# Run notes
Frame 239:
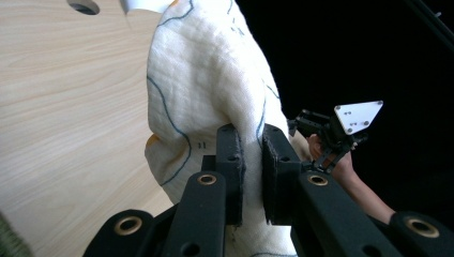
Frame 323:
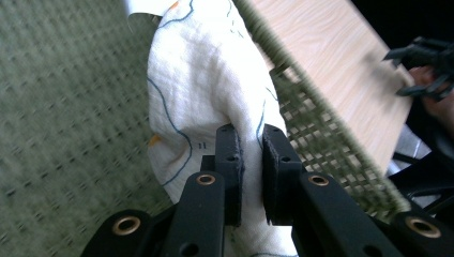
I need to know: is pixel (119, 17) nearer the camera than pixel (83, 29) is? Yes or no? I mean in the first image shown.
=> no
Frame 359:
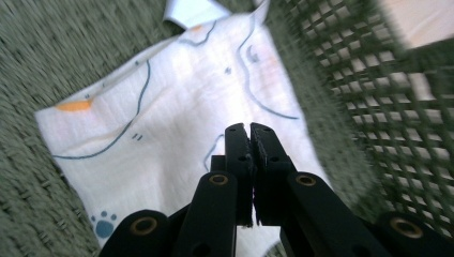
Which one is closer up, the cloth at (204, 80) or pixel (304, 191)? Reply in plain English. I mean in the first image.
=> Pixel (304, 191) is nearer.
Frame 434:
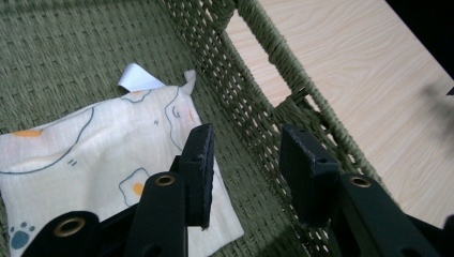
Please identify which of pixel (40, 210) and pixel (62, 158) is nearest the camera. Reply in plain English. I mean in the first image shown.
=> It's pixel (40, 210).
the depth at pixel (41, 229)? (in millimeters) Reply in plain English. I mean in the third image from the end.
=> 164mm.
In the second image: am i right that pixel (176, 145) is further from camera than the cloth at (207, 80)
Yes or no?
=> yes
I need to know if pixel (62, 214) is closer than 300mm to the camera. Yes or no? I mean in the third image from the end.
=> yes
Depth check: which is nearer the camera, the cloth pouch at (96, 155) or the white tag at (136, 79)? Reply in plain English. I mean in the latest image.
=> Going with the cloth pouch.
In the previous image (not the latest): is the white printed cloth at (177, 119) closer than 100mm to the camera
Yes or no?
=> no
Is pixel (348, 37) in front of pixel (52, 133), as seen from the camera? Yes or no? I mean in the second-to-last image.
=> no
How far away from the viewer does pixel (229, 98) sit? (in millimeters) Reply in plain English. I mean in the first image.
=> Its depth is about 100mm.
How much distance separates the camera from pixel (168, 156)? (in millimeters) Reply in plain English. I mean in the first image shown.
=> Estimated at 136mm.
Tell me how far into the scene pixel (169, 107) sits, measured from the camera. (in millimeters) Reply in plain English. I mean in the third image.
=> Approximately 137mm.
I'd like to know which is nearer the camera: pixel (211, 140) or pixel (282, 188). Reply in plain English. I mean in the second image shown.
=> Going with pixel (282, 188).
